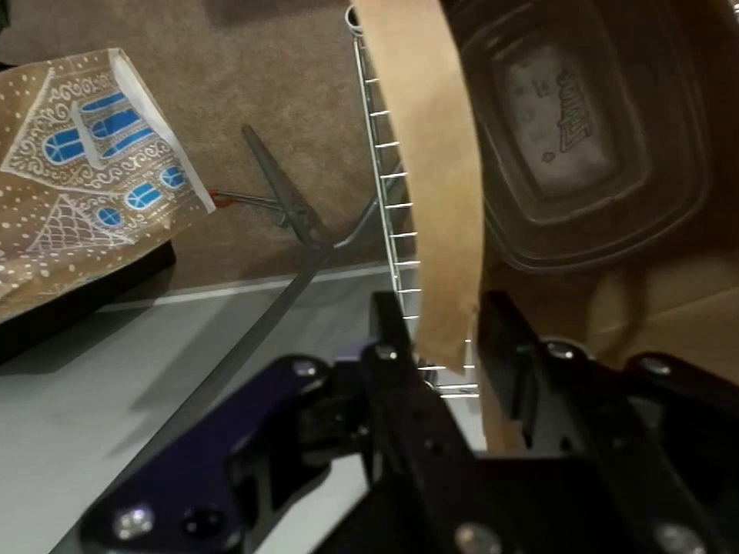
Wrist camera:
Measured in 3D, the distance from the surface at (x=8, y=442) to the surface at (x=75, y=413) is 4.8 in.
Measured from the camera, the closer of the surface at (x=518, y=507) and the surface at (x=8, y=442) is the surface at (x=518, y=507).
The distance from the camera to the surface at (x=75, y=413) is 43.4 in.
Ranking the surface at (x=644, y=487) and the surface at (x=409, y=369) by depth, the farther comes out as the surface at (x=409, y=369).
